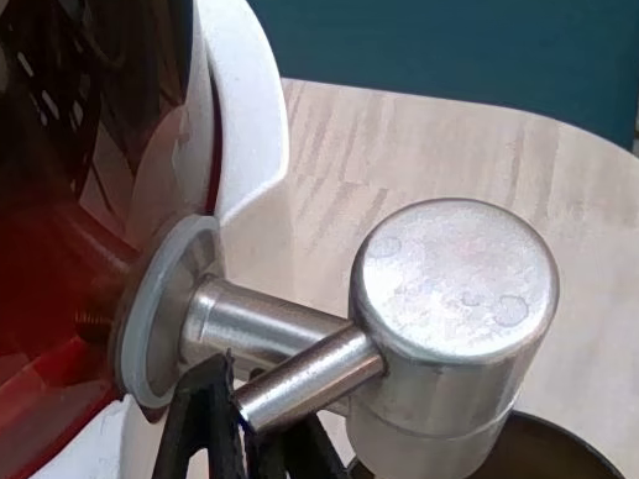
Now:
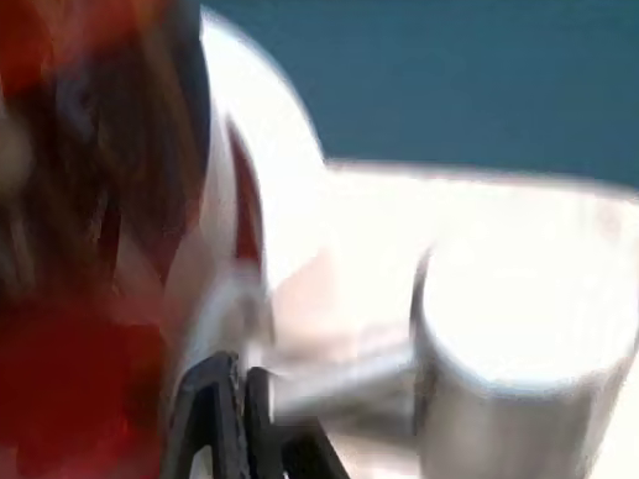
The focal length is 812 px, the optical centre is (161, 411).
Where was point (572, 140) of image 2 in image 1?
[508, 72]
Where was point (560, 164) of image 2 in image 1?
[496, 96]
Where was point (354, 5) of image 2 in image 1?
out of view
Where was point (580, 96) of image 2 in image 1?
[518, 28]
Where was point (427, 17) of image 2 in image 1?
out of view
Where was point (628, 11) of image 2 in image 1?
out of view
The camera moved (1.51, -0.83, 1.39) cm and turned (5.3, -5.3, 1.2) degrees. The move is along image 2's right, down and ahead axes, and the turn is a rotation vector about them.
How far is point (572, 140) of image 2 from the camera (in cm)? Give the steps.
In image 1: (508, 72)
Lens distortion: small
Without the rotation = (508, 72) rotated by (-5.3, 5.3, -1.2) degrees = (580, 137)
Shift in x = 580 − 572 = 8 px, too small to triangulate
Depth by eye ≈ 83.0 cm
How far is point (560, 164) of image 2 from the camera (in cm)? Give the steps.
In image 1: (496, 96)
Lens distortion: small
Without the rotation = (496, 96) rotated by (-5.3, 5.3, -1.2) degrees = (569, 161)
Shift in x = 569 − 560 = 9 px, too small to triangulate
Depth by eye ≈ 81.5 cm
